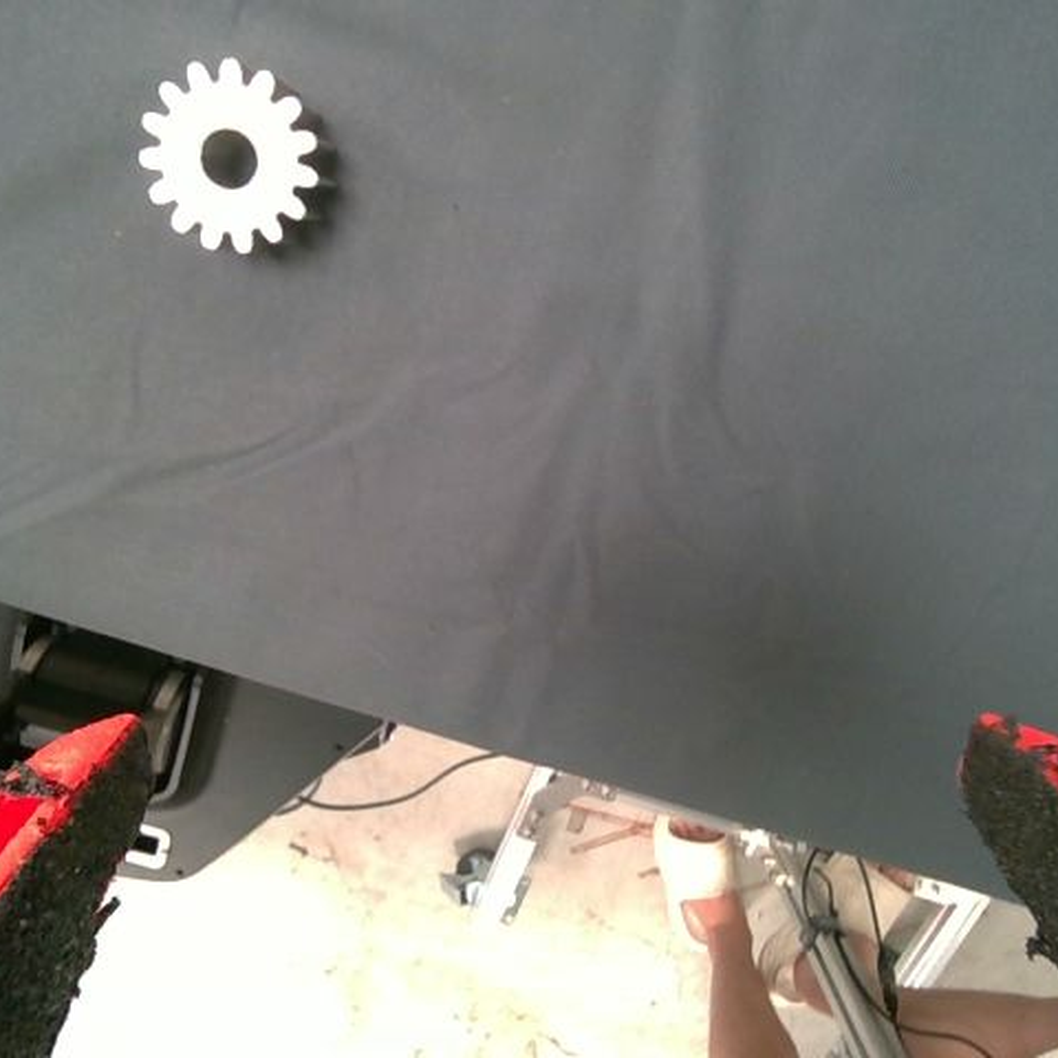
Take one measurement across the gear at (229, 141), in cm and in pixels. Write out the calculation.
True span ~ 4.9 cm
Edge pixels: (229, 58), (229, 234)
Span in pixels = 234 - 58 = 176 px
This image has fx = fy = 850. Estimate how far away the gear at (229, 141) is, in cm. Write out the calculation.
Depth = focal length * true span / span in pixels = 850 * 4.9 / 176 = 23.7 cm
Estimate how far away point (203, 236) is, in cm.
25.8
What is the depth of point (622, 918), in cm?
147.2
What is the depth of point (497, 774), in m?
1.38
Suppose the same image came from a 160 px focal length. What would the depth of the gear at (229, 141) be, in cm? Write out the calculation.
Depth = focal length * true span / span in pixels = 160 * 4.9 / 176 = 4.5 cm
